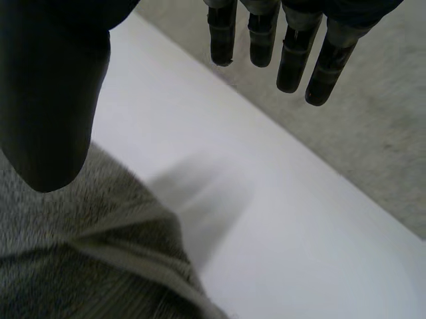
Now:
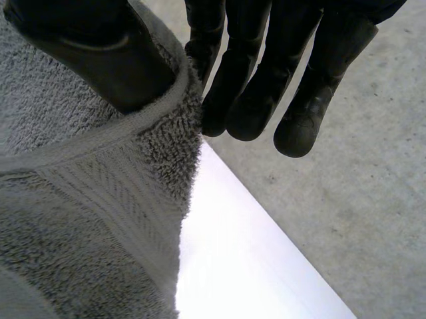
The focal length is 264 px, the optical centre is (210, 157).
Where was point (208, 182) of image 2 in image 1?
[224, 114]
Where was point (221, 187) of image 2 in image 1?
[240, 118]
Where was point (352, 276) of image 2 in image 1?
[416, 196]
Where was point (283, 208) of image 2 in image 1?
[318, 132]
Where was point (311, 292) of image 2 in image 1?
[371, 221]
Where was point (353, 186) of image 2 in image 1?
[409, 84]
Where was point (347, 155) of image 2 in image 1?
[396, 44]
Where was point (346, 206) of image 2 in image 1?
[401, 112]
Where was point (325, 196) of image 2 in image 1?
[372, 106]
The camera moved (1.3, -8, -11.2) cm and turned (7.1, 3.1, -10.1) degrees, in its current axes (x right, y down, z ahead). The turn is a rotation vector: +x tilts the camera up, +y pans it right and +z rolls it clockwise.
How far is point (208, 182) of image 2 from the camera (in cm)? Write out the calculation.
Same point in image 1: (224, 114)
Lens distortion: small
With the camera's turn undone = (224, 114) rotated by (-7.1, -3.1, 10.1) degrees = (214, 149)
Shift in y = 149 - 182 = -33 px
Pixels from centre = 149 - 157 = -8 px
Depth = (focal length * move down - pixels from centre * move ahead) / shift = (264 * (-8) - (-8) * (-11.2)) / (-33) = (-2112 - 89.6) / (-33) = -2201.6 / (-33) = 66.7 cm
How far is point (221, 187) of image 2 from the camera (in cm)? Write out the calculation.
Same point in image 1: (240, 118)
Lens distortion: small
With the camera's turn undone = (240, 118) rotated by (-7.1, -3.1, 10.1) degrees = (229, 155)
Shift in y = 155 - 187 = -32 px
Pixels from centre = 155 - 157 = -2 px
Depth = (focal length * move down - pixels from centre * move ahead) / shift = (264 * (-8) - (-2) * (-11.2)) / (-32) = (-2112 - 22.4) / (-32) = -2134.4 / (-32) = 66.7 cm
